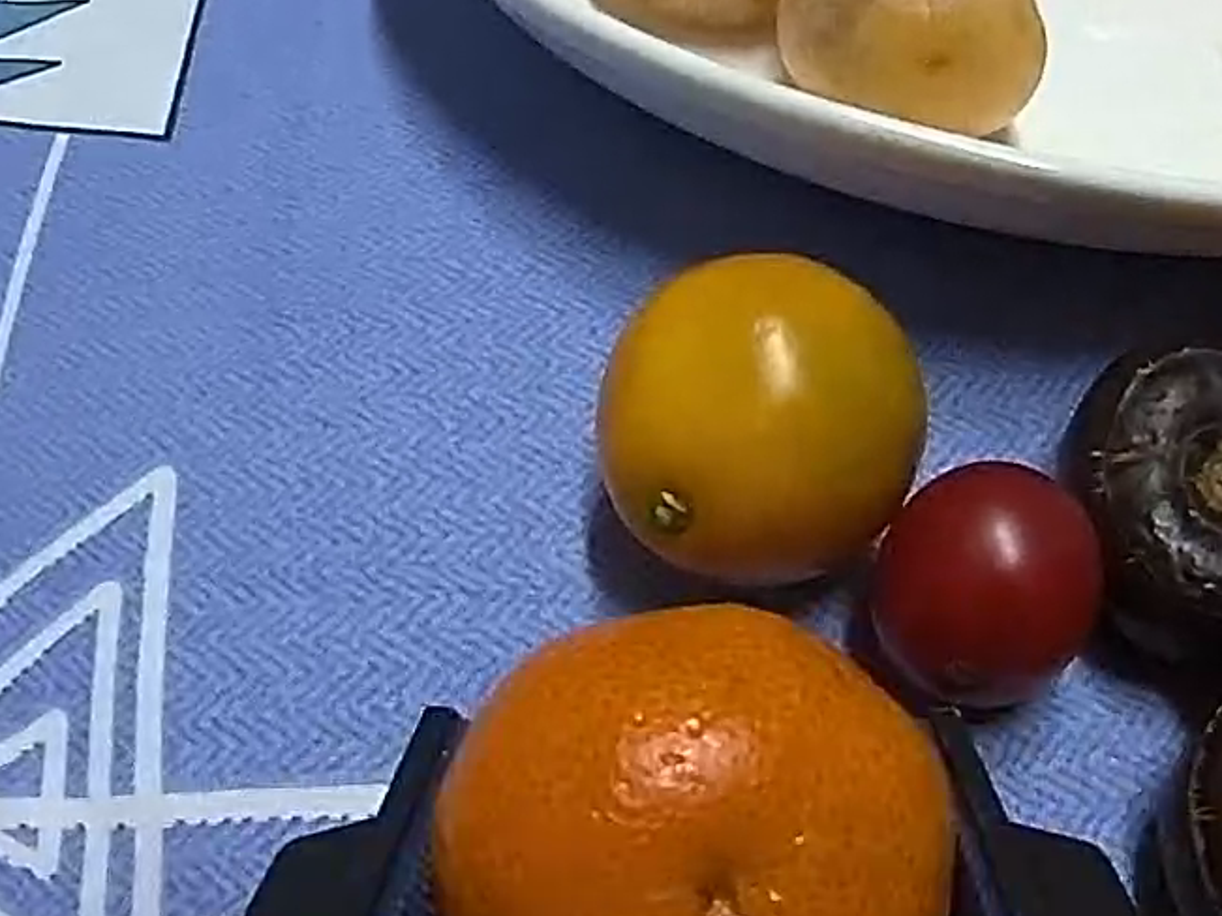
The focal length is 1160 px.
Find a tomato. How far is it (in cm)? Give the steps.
Position in the image: (988, 580)
Edges: (901, 506), (1065, 669)
Size in pixels = sqrt((1065 - 901)**2 + (669 - 506)**2) = 231 px
Actual size ~ 2.6 cm
Depth = focal length * actual size / size in pixels = 1160 * 2.6 / 231 = 13.1 cm
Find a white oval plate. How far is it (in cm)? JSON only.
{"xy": [1069, 186], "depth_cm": 13.7}
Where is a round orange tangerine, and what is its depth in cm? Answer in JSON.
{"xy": [693, 862], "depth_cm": 8.4}
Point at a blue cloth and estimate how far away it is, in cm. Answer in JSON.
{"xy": [318, 336], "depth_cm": 16.3}
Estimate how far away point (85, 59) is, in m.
0.206
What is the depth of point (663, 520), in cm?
12.1
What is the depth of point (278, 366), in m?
0.160
